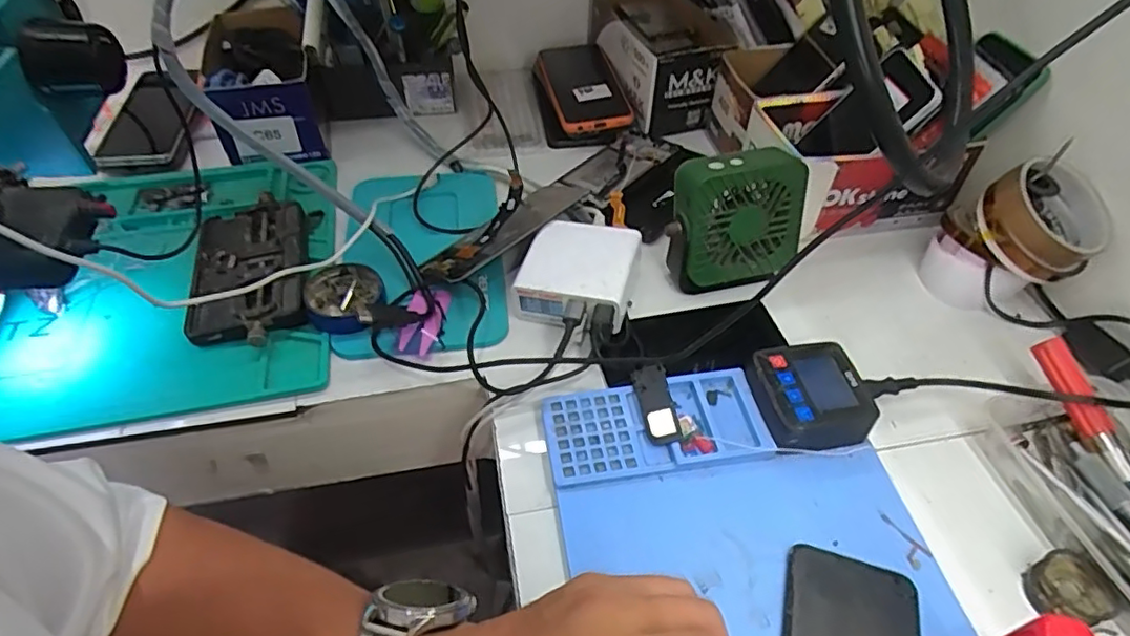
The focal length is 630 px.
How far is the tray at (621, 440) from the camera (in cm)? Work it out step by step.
Endpoints: (546, 444), (759, 410)
Real size ≈ 14.8 cm
Size in pixels = √((759 - 546)² + (444 - 410)²) = 216 px
Depth = focal length × real size / size in pixels = 630 × 14.8 / 216 = 43.2 cm
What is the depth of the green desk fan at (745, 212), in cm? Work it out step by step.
Endpoints: (735, 152), (735, 286)
Real size ≈ 11.0 cm
Size in pixels = 286 - 152 = 134 px
Depth = focal length × real size / size in pixels = 630 × 11.0 / 134 = 51.7 cm
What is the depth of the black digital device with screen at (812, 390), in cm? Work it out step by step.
Endpoints: (752, 395), (873, 396)
Real size ≈ 8.4 cm
Size in pixels = √((873 - 752)² + (396 - 395)²) = 121 px
Depth = focal length × real size / size in pixels = 630 × 8.4 / 121 = 43.7 cm
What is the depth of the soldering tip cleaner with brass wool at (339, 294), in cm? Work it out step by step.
Endpoints: (303, 296), (384, 296)
Real size ≈ 6.5 cm
Size in pixels = 384 - 303 = 81 px
Depth = focal length × real size / size in pixels = 630 × 6.5 / 81 = 50.6 cm
